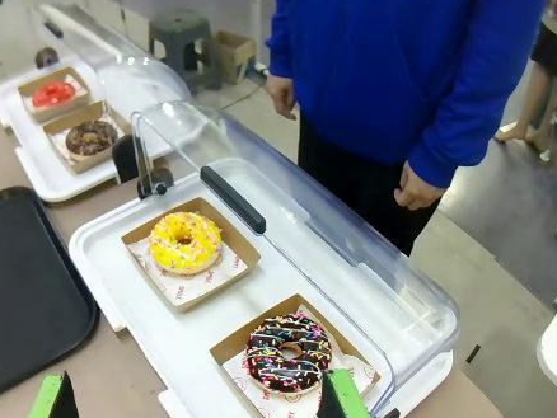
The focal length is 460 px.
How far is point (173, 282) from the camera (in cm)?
57.9
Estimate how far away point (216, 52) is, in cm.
268.4
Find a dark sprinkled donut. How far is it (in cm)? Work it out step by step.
Pixel: (293, 332)
Opposite edges: (246, 353), (331, 353)
Span in the image = 331 - 246 = 85 px
True span ≈ 9.2 cm
Distance from the camera = focal length * true span / span in the image = 460 * 9.2 / 85 = 49.8 cm
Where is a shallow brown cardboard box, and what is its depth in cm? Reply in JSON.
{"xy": [233, 239], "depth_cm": 60.5}
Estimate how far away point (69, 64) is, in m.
0.978
